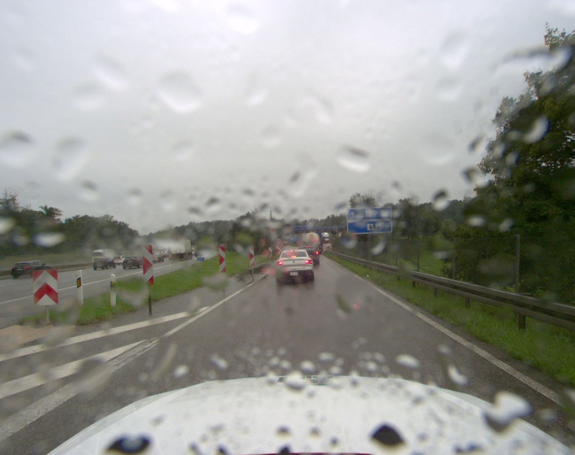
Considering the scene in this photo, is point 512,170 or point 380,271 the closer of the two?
point 512,170

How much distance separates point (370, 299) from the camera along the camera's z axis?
9506 mm

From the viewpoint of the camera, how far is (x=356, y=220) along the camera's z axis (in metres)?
33.8

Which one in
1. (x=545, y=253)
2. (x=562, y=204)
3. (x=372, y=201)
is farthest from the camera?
(x=372, y=201)

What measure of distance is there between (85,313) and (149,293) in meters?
4.84

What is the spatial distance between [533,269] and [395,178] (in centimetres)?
2640

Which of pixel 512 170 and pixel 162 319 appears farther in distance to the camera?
pixel 512 170

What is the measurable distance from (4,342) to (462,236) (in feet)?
35.9

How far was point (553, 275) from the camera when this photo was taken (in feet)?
22.8

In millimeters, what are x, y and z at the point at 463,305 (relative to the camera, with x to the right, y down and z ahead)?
(4021, 1761, 7437)

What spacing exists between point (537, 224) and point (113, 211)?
33.5 ft

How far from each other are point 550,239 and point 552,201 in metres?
1.28

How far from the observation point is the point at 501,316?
6.28 m

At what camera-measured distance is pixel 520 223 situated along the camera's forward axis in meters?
8.29

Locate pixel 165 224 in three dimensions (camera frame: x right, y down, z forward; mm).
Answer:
(-3088, -57, 8771)

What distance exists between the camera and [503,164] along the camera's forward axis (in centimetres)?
933

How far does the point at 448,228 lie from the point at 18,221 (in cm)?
1064

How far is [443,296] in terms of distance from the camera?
30.5ft

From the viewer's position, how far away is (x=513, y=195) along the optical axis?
27.6 ft

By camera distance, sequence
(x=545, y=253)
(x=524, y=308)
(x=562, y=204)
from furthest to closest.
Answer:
(x=562, y=204), (x=545, y=253), (x=524, y=308)

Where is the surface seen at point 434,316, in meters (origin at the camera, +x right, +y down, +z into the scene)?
(3.15, 1.90, 6.99)

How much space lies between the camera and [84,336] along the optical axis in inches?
248
